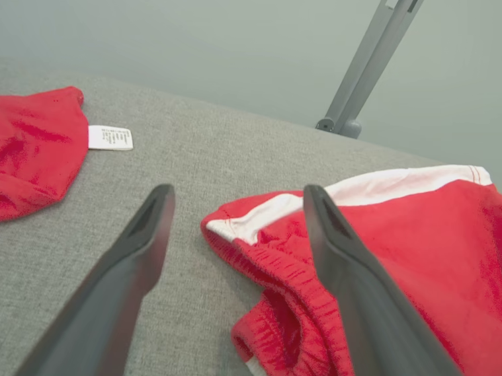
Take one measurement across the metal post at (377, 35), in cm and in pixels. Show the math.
True size ≈ 6.3 cm
Edge pixels: (366, 30), (397, 46)
Size in pixels = sqrt((397 - 366)^2 + (46 - 30)^2) = 35 px
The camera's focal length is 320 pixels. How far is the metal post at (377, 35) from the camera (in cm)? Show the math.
Distance = focal length * true size / size in pixels = 320 * 6.3 / 35 = 57.6 cm
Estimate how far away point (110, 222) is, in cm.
18.6
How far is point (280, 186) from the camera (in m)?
0.246
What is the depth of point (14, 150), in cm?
19.6
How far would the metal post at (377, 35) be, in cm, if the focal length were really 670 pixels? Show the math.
Distance = focal length * true size / size in pixels = 670 * 6.3 / 35 = 120.6 cm
